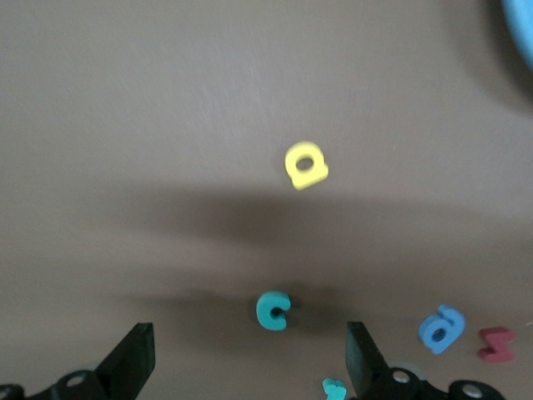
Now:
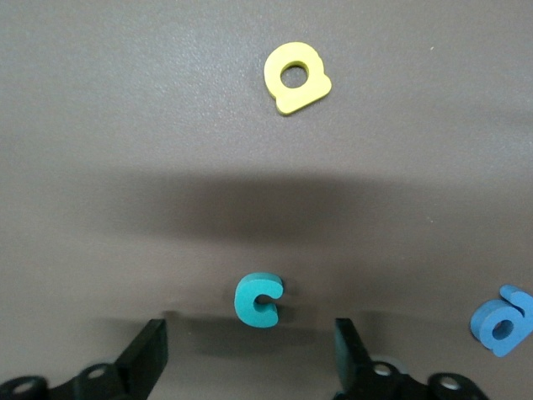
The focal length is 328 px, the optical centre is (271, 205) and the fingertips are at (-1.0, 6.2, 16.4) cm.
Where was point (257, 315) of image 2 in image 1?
[271, 321]
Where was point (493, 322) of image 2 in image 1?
[433, 329]
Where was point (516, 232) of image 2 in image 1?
[449, 268]
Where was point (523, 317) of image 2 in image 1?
[452, 327]
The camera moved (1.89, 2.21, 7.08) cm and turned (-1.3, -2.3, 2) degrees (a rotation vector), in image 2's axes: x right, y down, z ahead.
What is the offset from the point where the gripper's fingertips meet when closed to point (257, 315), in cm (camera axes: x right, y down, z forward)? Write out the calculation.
Match in image 1: (271, 321)
Lens distortion: small
Without the rotation = (271, 321) rotated by (1.3, 2.3, -2) degrees = (288, 313)
Shift in x = 288 - 257 = 31 px
Pixels from centre = 288 - 271 = 17 px
Depth = (focal length × move right - pixels from centre × move ahead) / shift = (328 × 1.89 - 17 × 7.08) / 31 = (619.92 - 120.36) / 31 = 499.56 / 31 = 16.1 cm
Right of the camera = (x - centre x) × depth / focal length = (257 - 271) × 16.1 / 328 = -0.7 cm
Down from the camera = (y - centre y) × depth / focal length = (315 - 205) × 16.1 / 328 = 5.4 cm
From the fingertips = (right, down, depth) - fingertips = (-0.7, 5.4, 16.1) - (-1.0, 6.2, 16.4) = (0.3, -0.8, -0.3) cm
Between the fingers? yes
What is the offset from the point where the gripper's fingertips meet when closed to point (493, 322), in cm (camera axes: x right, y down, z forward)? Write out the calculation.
Match in image 1: (433, 329)
Lens distortion: small
Without the rotation = (433, 329) rotated by (1.3, 2.3, -2) degrees = (452, 317)
Shift in x = 452 - 493 = -41 px
Pixels from centre = 452 - 271 = 181 px
Depth = (focal length × move right - pixels from centre × move ahead) / shift = (328 × 1.89 - 181 × 7.08) / (-41) = (619.92 - 1281.48) / (-41) = -661.56 / (-41) = 16.1 cm
Right of the camera ≈ 11.1 cm
Down from the camera ≈ 5.8 cm
From the fingertips = (right, down, depth) - fingertips = (11.1, 5.8, 16.1) - (-1.0, 6.2, 16.4) = (12.1, -0.4, -0.3) cm
Between the fingers? no
